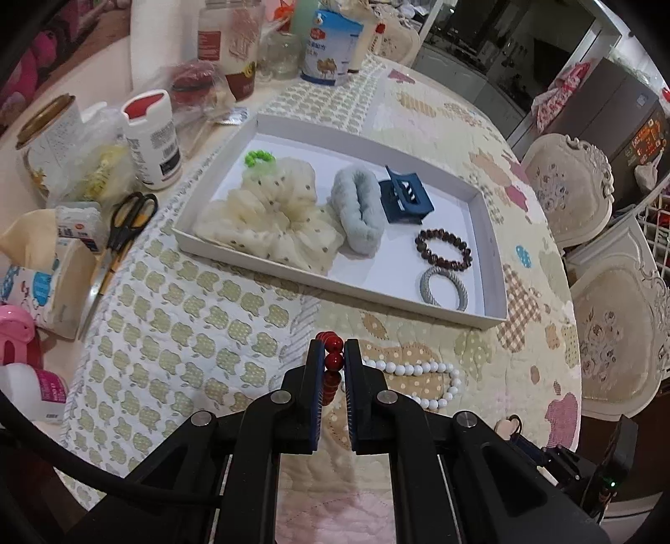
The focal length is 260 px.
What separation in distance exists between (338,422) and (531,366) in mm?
267

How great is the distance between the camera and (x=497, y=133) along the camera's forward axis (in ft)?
1.979

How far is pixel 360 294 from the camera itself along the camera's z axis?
21.7cm

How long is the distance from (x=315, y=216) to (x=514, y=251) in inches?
12.90

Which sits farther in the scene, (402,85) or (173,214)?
(402,85)

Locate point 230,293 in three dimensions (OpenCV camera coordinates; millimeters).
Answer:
(-88, 11, 205)

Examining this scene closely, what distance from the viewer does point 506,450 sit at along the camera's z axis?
45 millimetres

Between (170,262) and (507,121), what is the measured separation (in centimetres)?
284.3

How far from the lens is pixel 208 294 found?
20.0 centimetres

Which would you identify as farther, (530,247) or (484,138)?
(484,138)

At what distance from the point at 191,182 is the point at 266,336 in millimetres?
194

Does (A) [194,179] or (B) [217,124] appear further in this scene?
(B) [217,124]

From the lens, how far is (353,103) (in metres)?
0.405

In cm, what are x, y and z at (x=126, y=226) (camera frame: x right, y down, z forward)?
(-21.4, -5.6, 19.6)

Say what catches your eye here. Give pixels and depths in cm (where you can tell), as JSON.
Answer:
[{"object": "white bead bracelet", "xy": [423, 383]}, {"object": "dark bead bracelet", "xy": [444, 251]}, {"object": "grey band", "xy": [444, 289]}, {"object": "red bead bracelet", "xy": [333, 361]}, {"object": "white tray", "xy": [498, 289], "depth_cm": 25.5}]

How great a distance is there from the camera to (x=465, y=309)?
259 mm

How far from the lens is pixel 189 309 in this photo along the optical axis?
190 mm

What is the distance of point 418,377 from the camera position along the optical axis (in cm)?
21.5
